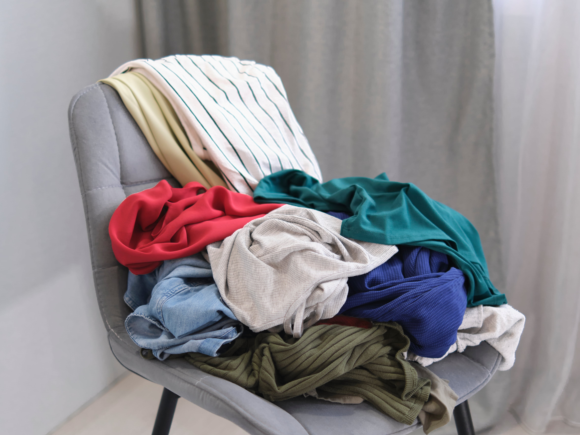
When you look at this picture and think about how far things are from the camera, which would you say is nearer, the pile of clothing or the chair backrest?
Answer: pile of clothing
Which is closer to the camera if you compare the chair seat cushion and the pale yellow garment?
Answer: chair seat cushion
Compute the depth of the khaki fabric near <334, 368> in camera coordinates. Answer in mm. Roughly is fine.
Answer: 810
